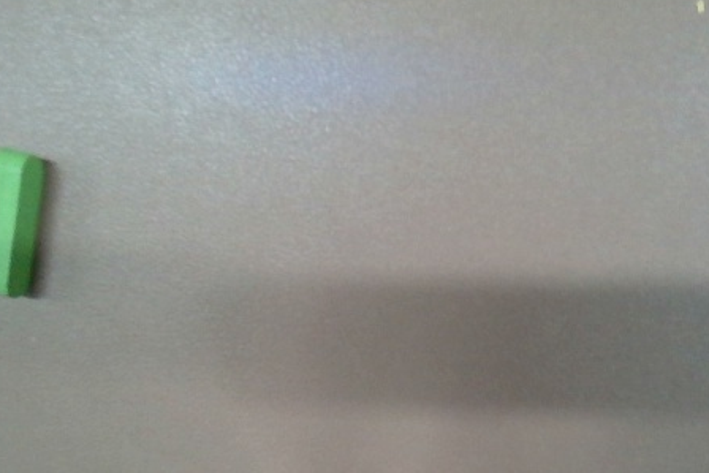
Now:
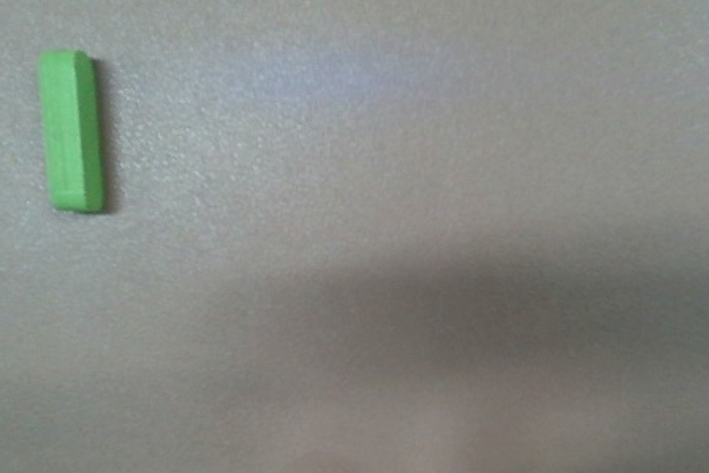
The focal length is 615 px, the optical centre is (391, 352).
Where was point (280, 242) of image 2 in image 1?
[184, 363]
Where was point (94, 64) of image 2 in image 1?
[44, 165]
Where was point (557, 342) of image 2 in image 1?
out of view
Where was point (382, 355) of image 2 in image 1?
out of view
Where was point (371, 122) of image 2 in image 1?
[289, 281]
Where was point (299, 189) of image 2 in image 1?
[212, 321]
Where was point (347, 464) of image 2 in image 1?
out of view
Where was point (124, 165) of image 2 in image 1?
[55, 258]
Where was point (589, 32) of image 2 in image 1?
[503, 255]
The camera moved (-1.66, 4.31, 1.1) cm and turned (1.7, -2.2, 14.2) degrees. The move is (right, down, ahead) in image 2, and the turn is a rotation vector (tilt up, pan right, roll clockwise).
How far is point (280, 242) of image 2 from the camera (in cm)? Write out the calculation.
Same point in image 1: (184, 363)
Lens distortion: small
Without the rotation = (184, 363) rotated by (-1.7, 2.2, -14.2) degrees = (220, 428)
Shift in y = 428 - 242 = 186 px
Pixels from centre = 428 - 352 = 76 px
Depth = (focal length · move down - pixels from centre · move ahead) / shift = (615 · 4.31 - 76 · 1.1) / 186 = (2650.65 - 83.6) / 186 = 2567.05 / 186 = 13.8 cm
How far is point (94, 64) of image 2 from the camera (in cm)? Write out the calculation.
Same point in image 1: (44, 165)
Lens distortion: small
Without the rotation = (44, 165) rotated by (-1.7, 2.2, -14.2) degrees = (45, 273)
Shift in y = 273 - 64 = 209 px
Pixels from centre = 273 - 352 = -79 px
Depth = (focal length · move down - pixels from centre · move ahead) / shift = (615 · 4.31 - (-79) · 1.1) / 209 = (2650.65 - (-86.9)) / 209 = 2737.55 / 209 = 13.1 cm
